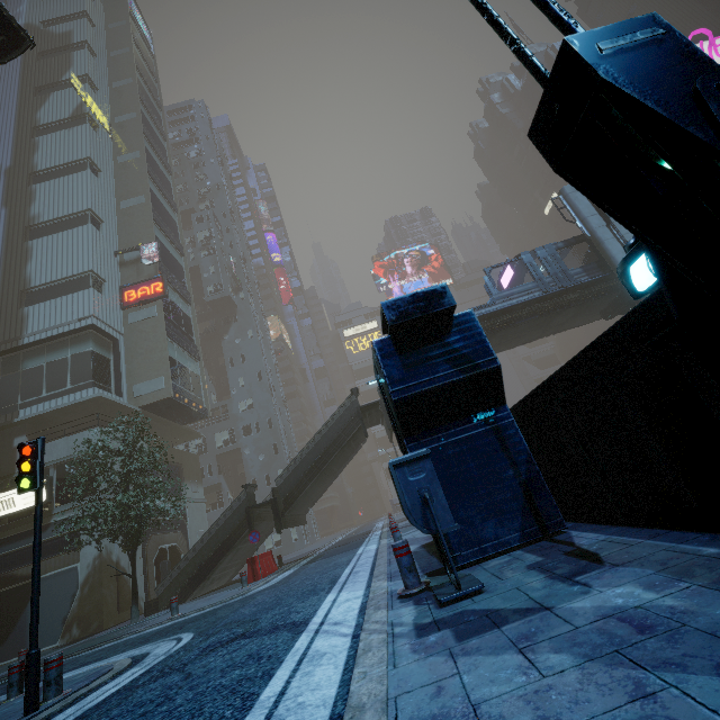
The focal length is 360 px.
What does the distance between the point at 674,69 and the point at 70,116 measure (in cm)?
4542

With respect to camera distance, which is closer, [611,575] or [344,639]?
[611,575]

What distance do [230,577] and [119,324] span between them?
1910cm

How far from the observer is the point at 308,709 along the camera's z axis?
2506 millimetres

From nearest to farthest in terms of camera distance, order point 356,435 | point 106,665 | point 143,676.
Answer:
point 143,676 < point 106,665 < point 356,435

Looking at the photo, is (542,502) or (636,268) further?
(542,502)

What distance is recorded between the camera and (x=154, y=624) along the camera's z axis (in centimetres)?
1149

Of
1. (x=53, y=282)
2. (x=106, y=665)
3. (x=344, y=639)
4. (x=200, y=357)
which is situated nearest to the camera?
(x=344, y=639)

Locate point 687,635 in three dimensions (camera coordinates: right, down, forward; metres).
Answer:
(1.71, 1.44, 1.88)

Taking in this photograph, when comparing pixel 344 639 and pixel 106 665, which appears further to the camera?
pixel 106 665

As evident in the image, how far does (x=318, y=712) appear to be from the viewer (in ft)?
8.02

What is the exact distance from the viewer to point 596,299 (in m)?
21.3

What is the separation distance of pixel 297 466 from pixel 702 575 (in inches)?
694

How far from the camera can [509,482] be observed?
527 cm

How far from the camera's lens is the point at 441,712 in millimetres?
1939

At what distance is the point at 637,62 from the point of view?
6.15 ft

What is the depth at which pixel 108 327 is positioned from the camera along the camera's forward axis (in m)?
25.0

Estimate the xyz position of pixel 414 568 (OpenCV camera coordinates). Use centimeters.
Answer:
(71, 270, 465)

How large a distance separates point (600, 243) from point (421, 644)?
2394cm

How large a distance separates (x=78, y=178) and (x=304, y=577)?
34.8 metres

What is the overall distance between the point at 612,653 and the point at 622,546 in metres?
2.14

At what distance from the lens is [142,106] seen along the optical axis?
128ft

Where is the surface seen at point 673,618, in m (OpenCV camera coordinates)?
(1.81, 1.49, 2.07)
